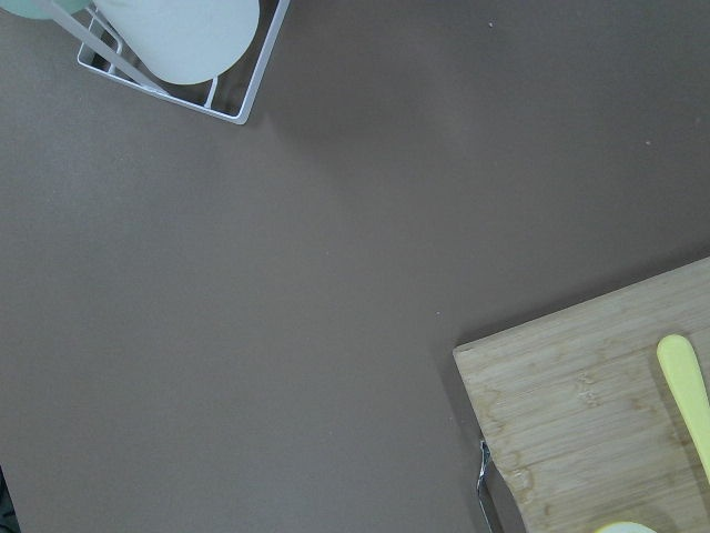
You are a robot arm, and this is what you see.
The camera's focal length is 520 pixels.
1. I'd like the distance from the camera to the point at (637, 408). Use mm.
329
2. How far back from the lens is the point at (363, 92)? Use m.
0.370
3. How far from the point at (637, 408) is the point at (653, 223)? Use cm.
12.3
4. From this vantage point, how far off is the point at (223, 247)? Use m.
0.378
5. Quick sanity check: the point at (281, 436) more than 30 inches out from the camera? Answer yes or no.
no
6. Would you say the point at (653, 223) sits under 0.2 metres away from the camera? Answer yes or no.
no
